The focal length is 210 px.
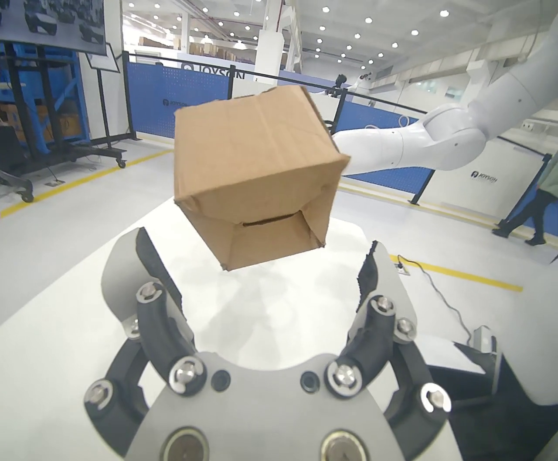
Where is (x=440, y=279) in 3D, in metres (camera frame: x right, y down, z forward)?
(1.403, 0.359, 1.620)

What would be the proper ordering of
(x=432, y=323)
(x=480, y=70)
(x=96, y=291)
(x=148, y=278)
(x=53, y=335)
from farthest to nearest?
(x=480, y=70), (x=432, y=323), (x=96, y=291), (x=53, y=335), (x=148, y=278)

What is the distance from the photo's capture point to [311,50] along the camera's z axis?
4.821 m

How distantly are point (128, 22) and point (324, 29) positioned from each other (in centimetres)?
409.8

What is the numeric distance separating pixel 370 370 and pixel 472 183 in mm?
4073

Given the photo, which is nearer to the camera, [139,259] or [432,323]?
[139,259]

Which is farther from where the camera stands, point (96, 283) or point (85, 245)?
point (85, 245)

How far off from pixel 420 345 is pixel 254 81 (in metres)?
3.050

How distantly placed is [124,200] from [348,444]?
2070mm

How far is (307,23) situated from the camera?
4.530 metres

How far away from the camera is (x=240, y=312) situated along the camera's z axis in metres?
0.337

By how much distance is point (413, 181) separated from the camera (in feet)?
9.639

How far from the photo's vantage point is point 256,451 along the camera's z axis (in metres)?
0.044

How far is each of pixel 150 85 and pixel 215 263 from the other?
3517 millimetres

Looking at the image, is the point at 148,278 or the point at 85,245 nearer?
the point at 148,278

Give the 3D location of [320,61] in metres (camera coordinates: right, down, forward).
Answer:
(1.305, -4.214, 4.893)

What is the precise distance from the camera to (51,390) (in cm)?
19.5

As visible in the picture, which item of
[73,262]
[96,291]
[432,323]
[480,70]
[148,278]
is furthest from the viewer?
[480,70]

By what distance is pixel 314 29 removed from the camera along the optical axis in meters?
4.598

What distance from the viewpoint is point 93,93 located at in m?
2.324

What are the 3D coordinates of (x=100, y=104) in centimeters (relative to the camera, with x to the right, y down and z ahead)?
(-206.3, -161.0, 244.5)

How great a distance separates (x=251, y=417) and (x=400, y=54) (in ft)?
22.627

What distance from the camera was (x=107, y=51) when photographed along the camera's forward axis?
201.4cm
